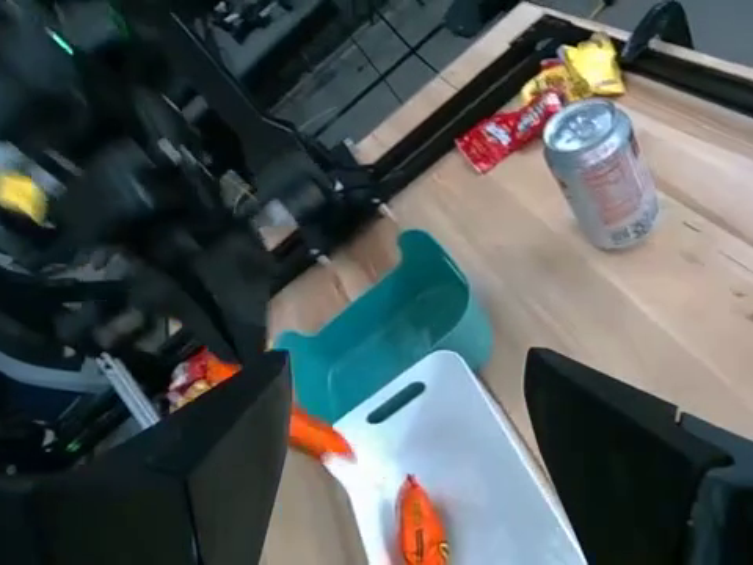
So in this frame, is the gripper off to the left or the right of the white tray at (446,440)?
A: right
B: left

B

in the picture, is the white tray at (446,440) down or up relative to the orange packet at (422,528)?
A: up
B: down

A

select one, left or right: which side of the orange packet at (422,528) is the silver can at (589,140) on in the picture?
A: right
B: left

A

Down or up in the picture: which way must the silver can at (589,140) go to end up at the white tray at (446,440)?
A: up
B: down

B

